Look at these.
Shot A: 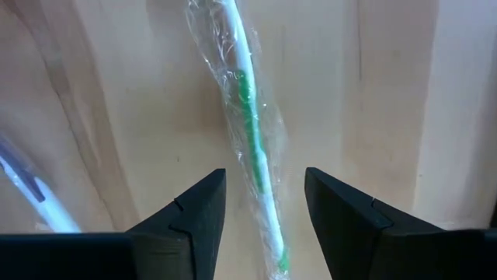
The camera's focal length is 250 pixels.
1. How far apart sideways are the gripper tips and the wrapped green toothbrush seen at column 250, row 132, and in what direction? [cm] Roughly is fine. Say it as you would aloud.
left one centimetre
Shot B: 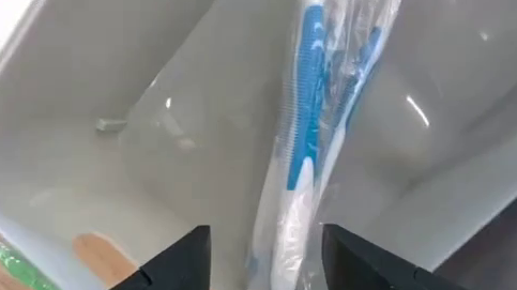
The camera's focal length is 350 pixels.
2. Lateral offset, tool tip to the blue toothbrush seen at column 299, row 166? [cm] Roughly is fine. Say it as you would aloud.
right one centimetre
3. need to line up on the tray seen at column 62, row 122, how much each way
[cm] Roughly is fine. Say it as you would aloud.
left eight centimetres, up three centimetres
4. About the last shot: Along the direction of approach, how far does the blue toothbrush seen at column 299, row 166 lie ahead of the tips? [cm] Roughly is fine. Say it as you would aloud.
two centimetres
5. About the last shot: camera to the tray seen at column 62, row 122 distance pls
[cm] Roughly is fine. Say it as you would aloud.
thirteen centimetres
